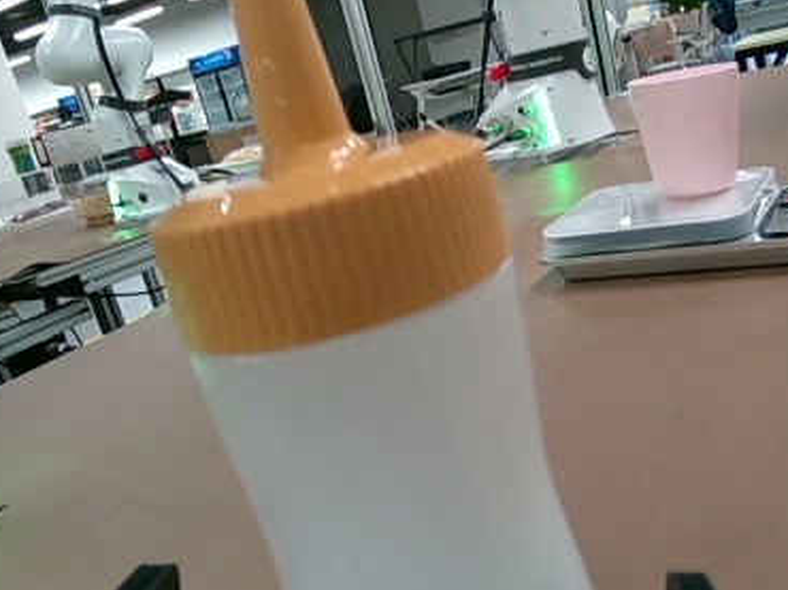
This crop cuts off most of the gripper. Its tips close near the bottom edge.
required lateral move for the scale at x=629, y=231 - Right.
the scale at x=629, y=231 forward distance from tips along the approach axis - 388 mm.
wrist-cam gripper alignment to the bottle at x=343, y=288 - 7 mm left and 66 mm up.
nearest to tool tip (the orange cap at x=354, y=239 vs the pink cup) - The orange cap.
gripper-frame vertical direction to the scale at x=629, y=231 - Up.
